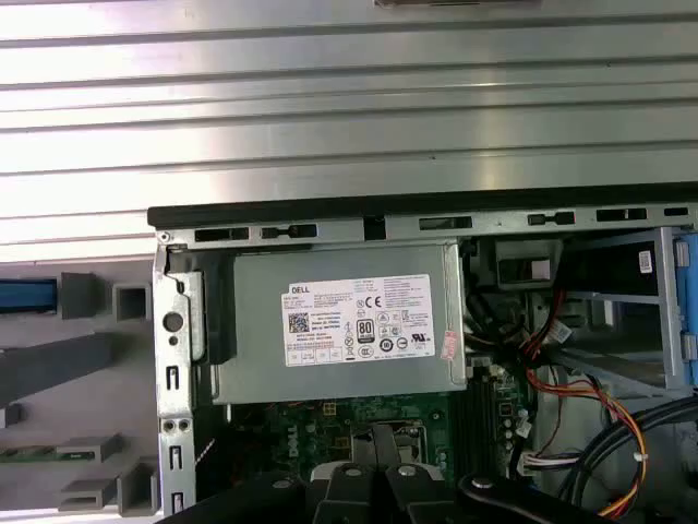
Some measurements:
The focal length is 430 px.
Q: From the camera's point of view, is the point at (152,314) more than 20 cm away?
a. Yes
b. No
A: a. Yes
Q: When you look at this photo, can you tell me which of the two, the point at (85,211) or the point at (188,224), is positioned farther away from the camera that took it?
a. the point at (85,211)
b. the point at (188,224)
A: a. the point at (85,211)
Q: Say whether the point at (538,36) is located less than 65 cm from the camera that shot this.
a. Yes
b. No
A: a. Yes
Q: In this picture, how far from the camera is the point at (404,359)?
a. 2.8 cm
b. 11.1 cm
c. 22.2 cm
d. 5.6 cm
A: c. 22.2 cm
Q: Let me check the distance from the point at (188,224) to the point at (166,251).
a. 3.8 cm
b. 1.7 cm
A: b. 1.7 cm
Q: quick q: the point at (267,34) under 22 cm from the cam?
a. Yes
b. No
A: b. No
